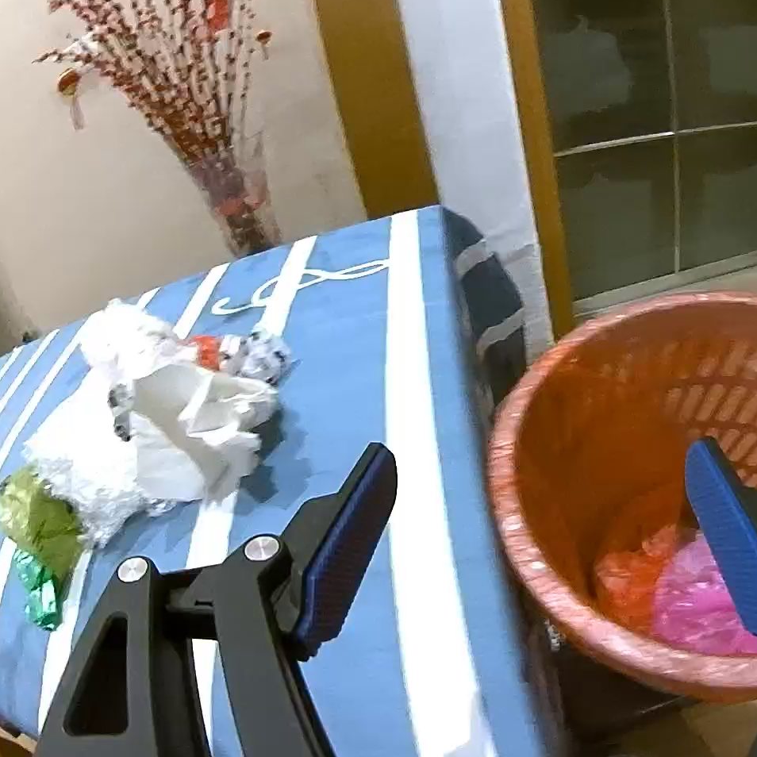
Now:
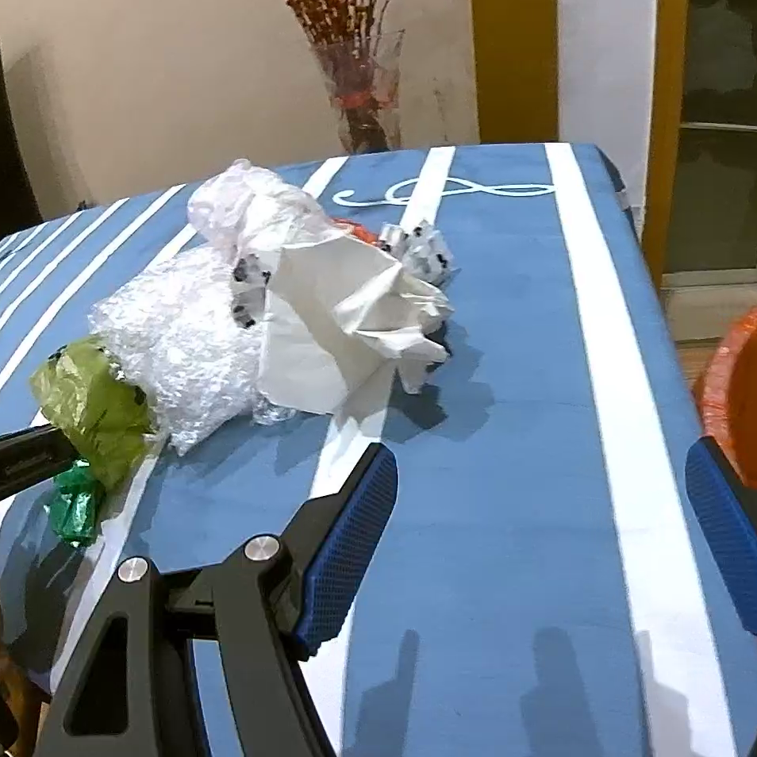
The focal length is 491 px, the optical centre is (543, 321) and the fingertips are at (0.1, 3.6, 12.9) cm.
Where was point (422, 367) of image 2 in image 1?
[247, 454]
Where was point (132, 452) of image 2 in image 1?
[71, 550]
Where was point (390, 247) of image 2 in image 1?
[230, 356]
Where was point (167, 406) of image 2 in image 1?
[86, 512]
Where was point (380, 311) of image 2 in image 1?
[206, 416]
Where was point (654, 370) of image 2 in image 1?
[443, 426]
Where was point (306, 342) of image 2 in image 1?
[166, 447]
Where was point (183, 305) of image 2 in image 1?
[86, 431]
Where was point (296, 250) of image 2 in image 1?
[143, 378]
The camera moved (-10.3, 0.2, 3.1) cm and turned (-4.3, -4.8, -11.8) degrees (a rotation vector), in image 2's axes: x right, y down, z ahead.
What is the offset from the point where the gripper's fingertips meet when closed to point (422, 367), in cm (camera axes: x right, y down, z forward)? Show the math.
Match in image 1: (247, 454)
Lens distortion: too large to triangulate
Estimated depth ≈ 22.1 cm
Right of the camera ≈ -5.6 cm
Down from the camera ≈ 2.1 cm
Offset = (right, down, depth) − fingertips = (-5.6, 2.1, 22.1) − (0.1, 3.6, 12.9) = (-5.7, -1.5, 9.2) cm
Would closing now pinch that exact spot? no
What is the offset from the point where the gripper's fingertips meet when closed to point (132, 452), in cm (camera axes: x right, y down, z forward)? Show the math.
Match in image 1: (71, 550)
Lens distortion: too large to triangulate
Estimated depth ≈ 18.9 cm
Right of the camera ≈ -22.3 cm
Down from the camera ≈ 7.1 cm
Offset = (right, down, depth) − fingertips = (-22.3, 7.1, 18.9) − (0.1, 3.6, 12.9) = (-22.4, 3.5, 6.0) cm
Would closing now pinch that exact spot? no
